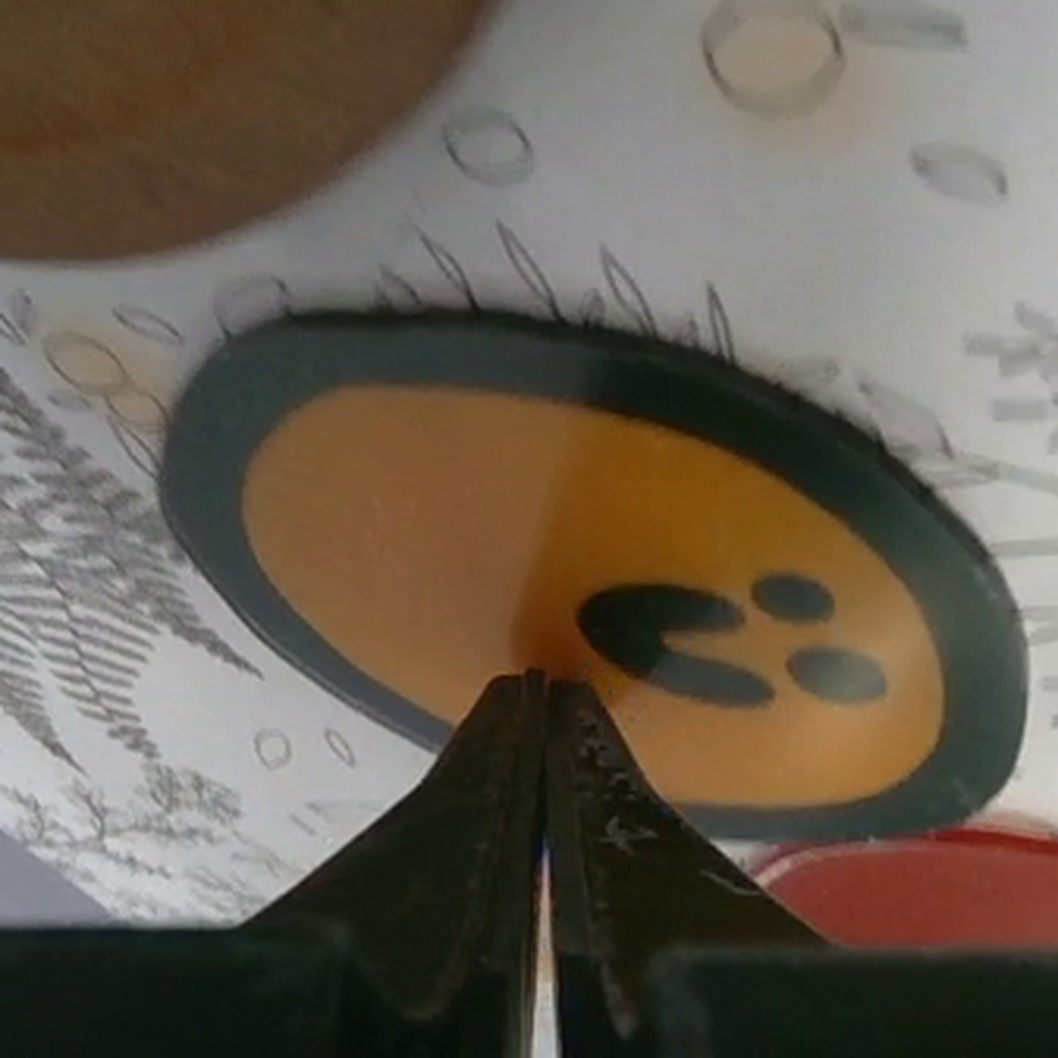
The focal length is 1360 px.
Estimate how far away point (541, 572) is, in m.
0.135
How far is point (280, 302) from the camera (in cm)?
11.7
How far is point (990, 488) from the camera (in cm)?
10.8
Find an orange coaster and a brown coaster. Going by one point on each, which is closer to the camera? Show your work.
Orange coaster: pixel (478, 494), depth ≈ 12.8 cm
Brown coaster: pixel (26, 7), depth ≈ 8.9 cm
Compare the depths: 8.9 < 12.8
Closer: brown coaster
